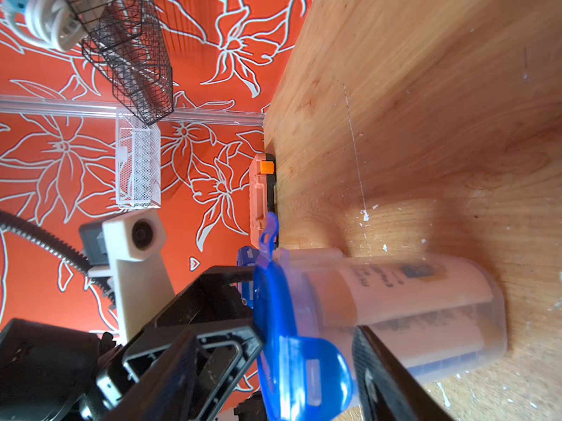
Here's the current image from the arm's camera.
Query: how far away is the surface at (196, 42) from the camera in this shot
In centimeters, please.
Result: 52.9 centimeters
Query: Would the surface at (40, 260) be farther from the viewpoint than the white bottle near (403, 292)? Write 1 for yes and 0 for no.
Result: 1
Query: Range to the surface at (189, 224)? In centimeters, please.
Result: 80.7 centimeters
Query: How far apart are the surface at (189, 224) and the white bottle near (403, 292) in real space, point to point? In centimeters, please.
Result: 77.3 centimeters
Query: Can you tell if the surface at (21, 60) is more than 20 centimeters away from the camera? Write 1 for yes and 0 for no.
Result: 1
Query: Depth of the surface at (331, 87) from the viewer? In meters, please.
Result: 0.357 meters
